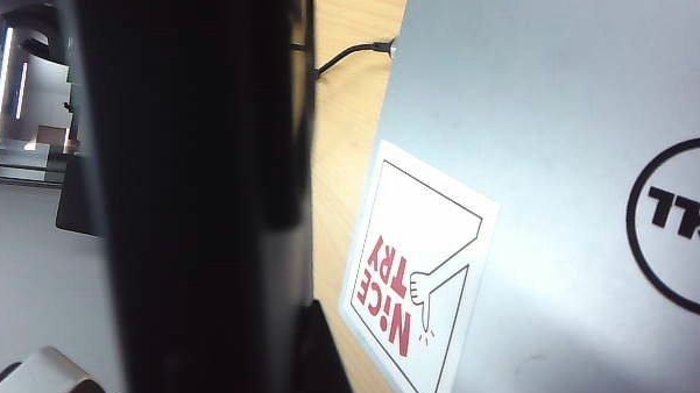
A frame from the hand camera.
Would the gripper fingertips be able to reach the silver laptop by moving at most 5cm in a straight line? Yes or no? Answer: no
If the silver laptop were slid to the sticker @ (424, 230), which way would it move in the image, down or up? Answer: down
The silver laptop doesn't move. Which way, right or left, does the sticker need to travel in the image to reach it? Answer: right
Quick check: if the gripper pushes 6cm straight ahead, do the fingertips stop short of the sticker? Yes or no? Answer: yes
